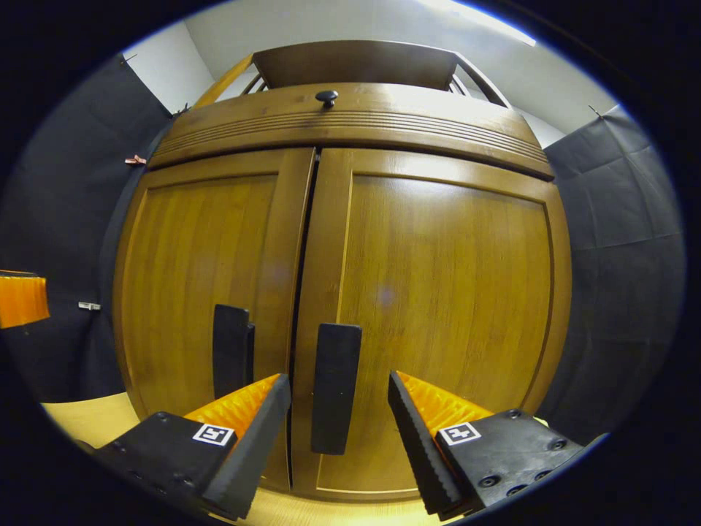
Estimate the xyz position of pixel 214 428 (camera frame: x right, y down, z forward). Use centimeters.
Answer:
(-5.4, 7.6, 5.9)

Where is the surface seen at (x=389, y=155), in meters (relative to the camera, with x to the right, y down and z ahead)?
(0.039, -0.118, 0.203)

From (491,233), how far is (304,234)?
0.555 feet

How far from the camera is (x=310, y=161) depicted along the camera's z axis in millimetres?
211

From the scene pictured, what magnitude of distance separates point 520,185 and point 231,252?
30.5 centimetres

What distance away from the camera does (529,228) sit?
182 mm

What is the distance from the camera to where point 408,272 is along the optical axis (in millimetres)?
183

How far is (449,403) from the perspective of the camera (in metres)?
0.090

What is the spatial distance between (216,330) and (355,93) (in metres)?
0.344

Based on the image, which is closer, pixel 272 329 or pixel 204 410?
pixel 204 410

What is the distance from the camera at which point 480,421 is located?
0.209 feet

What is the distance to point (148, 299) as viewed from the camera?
0.629 ft

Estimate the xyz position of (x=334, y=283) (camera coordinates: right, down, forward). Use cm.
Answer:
(-1.3, 1.8, 18.6)

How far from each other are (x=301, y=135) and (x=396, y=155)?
0.106 meters

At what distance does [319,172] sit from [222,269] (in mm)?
139

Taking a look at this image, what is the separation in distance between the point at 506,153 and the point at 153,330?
46.8 cm

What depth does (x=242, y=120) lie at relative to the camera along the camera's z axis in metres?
0.232

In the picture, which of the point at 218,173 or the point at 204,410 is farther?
the point at 218,173

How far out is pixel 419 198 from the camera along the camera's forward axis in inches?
7.63

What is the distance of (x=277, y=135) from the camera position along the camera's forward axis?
0.717 ft

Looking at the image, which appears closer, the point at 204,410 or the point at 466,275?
the point at 204,410
